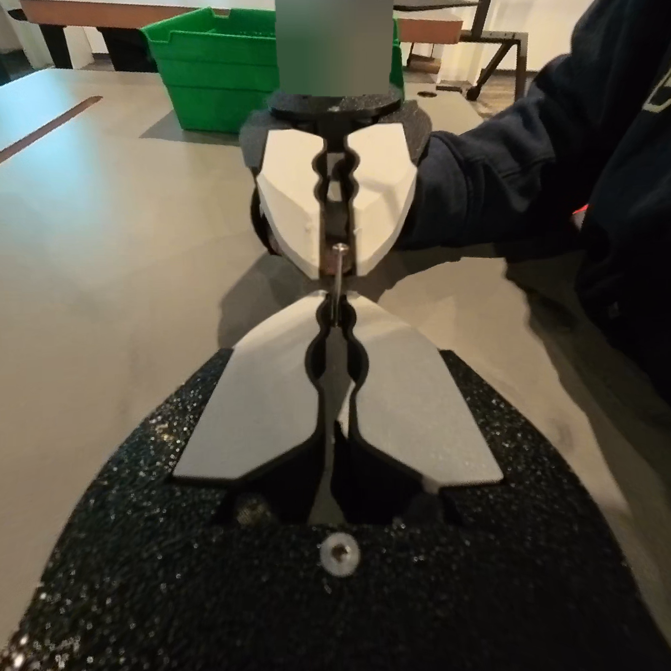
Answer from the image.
does the point at (252, 413) sit closer to the lens than the point at (508, 116) does
(yes/no)
Answer:
Yes.
does the point at (491, 245) sit closer to the lens than the point at (283, 160) does
(yes/no)
Answer:
No.
does the point at (604, 124) sit closer to the lens than the point at (245, 385) does
(yes/no)
Answer:
No.
Quick one: depth of the point at (60, 13)?
Answer:
Approx. 55.0 cm.
